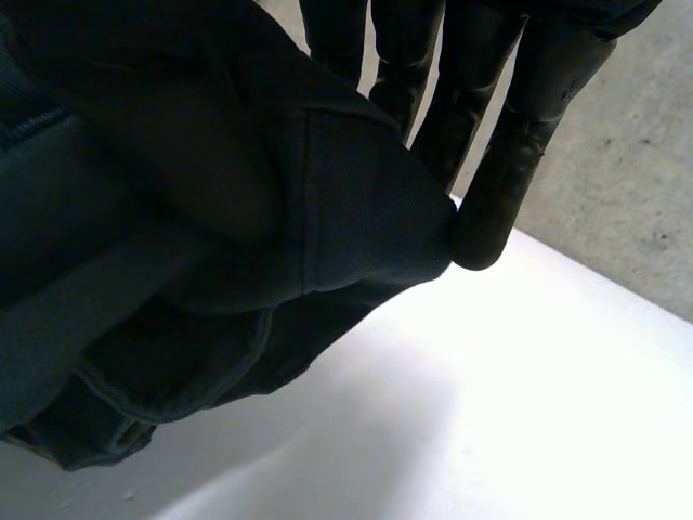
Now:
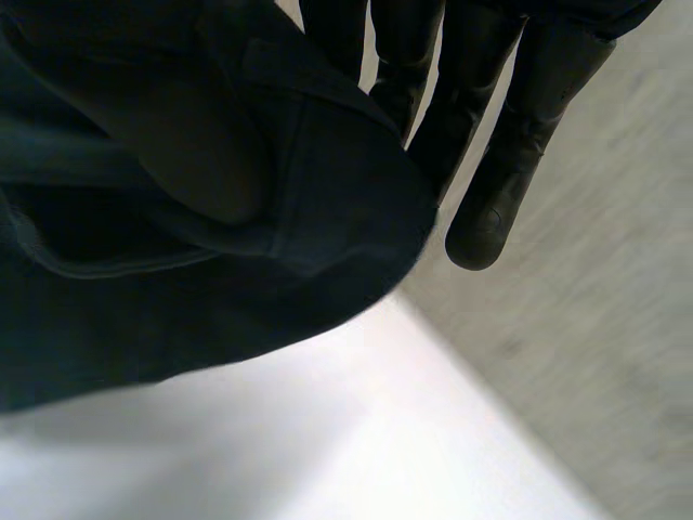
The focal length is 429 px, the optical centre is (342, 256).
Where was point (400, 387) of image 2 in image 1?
[556, 306]
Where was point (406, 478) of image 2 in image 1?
[612, 391]
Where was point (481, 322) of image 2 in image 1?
[614, 224]
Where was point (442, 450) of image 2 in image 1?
[631, 359]
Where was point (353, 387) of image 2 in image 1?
[513, 313]
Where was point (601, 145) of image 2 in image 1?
out of view
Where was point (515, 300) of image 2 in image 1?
[652, 188]
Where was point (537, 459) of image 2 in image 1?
out of view
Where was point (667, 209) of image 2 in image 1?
out of view
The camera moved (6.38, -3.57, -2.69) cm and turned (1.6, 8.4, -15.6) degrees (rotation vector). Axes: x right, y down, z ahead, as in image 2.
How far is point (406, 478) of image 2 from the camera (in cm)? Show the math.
Same point in image 1: (612, 391)
Lens distortion: small
Without the rotation = (612, 391) rotated by (-1.6, -8.4, 15.6) degrees = (491, 450)
Shift in x = 491 − 406 = 85 px
Pixels from centre = 491 − 342 = 149 px
Depth = (focal length × move right − pixels from centre × move ahead) ÷ shift = (429 × 6.38 − 149 × (-2.69)) ÷ 85 = (2737.02 − (-400.81)) ÷ 85 = 3137.83 ÷ 85 = 36.9 cm
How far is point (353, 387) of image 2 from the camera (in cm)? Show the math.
Same point in image 1: (513, 313)
Lens distortion: small
Without the rotation = (513, 313) rotated by (-1.6, -8.4, 15.6) degrees = (423, 356)
Shift in x = 423 − 353 = 70 px
Pixels from centre = 423 − 342 = 81 px
Depth = (focal length × move right − pixels from centre × move ahead) ÷ shift = (429 × 6.38 − 81 × (-2.69)) ÷ 70 = (2737.02 − (-217.89)) ÷ 70 = 2954.91 ÷ 70 = 42.2 cm
